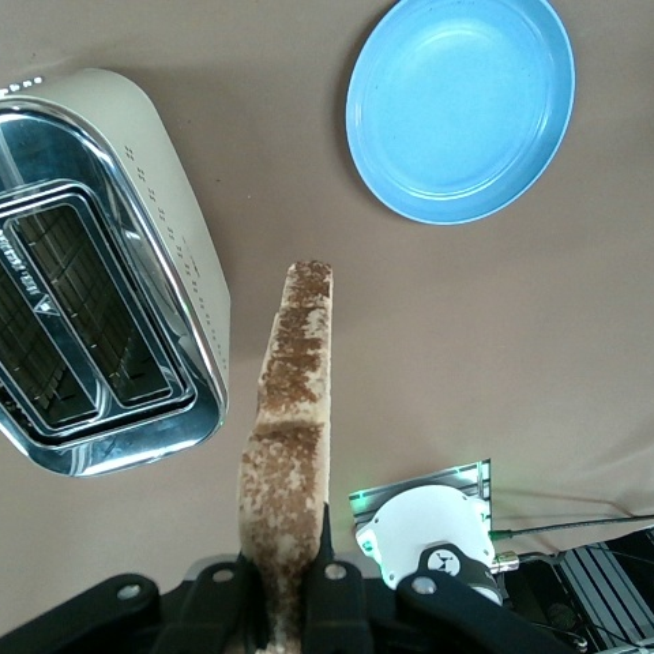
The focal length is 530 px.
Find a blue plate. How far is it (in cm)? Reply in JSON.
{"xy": [461, 96], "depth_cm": 45.0}
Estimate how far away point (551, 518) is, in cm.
80.2
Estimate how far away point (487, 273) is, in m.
0.554
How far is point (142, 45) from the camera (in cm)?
40.1
